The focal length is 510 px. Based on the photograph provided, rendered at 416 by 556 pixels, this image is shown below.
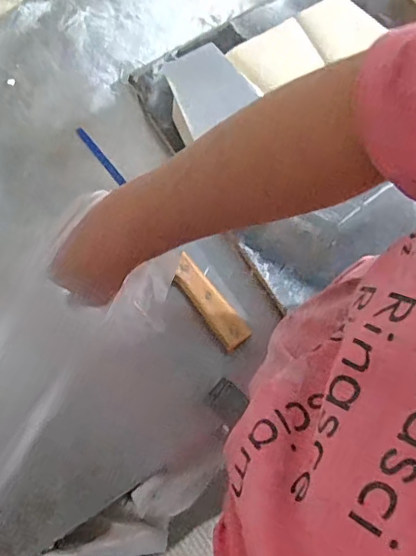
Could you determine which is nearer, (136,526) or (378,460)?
(378,460)

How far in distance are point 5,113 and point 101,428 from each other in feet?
1.348

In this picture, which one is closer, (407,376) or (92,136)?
(407,376)

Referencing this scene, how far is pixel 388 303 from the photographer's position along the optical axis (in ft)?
0.759

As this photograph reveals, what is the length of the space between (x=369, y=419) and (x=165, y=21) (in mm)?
639

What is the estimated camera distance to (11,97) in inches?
25.10

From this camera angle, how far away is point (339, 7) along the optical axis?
59.9 cm

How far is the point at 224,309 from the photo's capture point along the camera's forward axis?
1.768ft

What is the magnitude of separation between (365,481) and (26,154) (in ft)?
1.815

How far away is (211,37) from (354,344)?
570 millimetres

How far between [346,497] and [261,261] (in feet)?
1.274

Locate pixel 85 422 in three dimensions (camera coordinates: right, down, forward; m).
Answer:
(-0.124, 0.145, 0.494)

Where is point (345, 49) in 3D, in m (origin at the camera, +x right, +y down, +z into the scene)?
(0.149, -0.248, 0.578)

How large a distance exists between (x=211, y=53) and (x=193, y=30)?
0.159 meters

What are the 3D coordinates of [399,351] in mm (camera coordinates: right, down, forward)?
(78, 30, 212)

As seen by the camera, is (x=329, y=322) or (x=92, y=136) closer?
(x=329, y=322)

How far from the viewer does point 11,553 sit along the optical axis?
471 millimetres

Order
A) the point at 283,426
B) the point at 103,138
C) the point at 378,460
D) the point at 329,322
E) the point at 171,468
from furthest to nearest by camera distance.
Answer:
1. the point at 103,138
2. the point at 171,468
3. the point at 329,322
4. the point at 283,426
5. the point at 378,460

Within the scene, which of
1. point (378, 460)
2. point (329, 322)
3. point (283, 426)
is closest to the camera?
point (378, 460)

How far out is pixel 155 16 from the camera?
0.695 metres

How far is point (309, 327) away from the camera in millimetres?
362

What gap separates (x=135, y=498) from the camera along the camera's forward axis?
0.517m

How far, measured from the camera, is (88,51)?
26.40 inches
